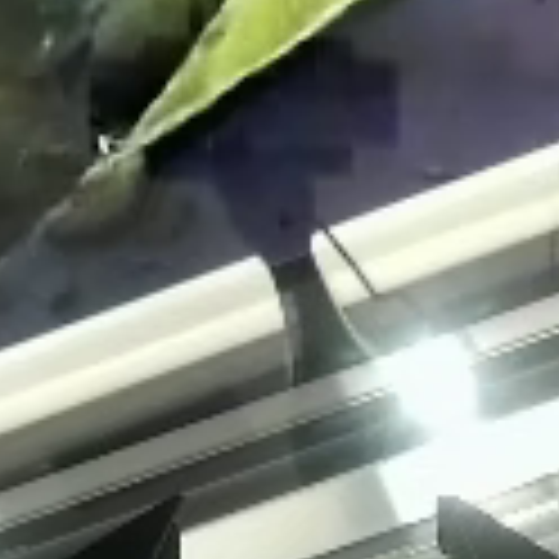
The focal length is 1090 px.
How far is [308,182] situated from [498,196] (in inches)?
2.05

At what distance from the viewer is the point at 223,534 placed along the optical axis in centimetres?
33.2

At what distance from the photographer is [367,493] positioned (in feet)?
1.080

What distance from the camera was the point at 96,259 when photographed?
0.302 m

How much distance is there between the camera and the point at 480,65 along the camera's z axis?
28.6 centimetres

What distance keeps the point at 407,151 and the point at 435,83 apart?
0.062 feet

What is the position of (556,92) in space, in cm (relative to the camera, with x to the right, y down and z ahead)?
(7.3, -4.9, 28.9)

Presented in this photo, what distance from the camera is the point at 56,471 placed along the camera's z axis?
323 millimetres

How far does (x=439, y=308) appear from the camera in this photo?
12.20 inches

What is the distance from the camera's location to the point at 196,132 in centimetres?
29.0

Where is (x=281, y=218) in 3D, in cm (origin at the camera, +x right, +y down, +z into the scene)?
(0.1, -1.7, 29.9)

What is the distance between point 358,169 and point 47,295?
94 millimetres

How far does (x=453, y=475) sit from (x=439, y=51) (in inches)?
5.00

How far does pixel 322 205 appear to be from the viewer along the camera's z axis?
29.8 centimetres

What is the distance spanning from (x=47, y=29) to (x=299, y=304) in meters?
0.100

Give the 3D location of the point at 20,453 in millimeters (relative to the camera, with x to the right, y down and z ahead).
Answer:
(-77, 52, 321)

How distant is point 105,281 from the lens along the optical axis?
30.4 centimetres

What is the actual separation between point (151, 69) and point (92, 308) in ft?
0.227
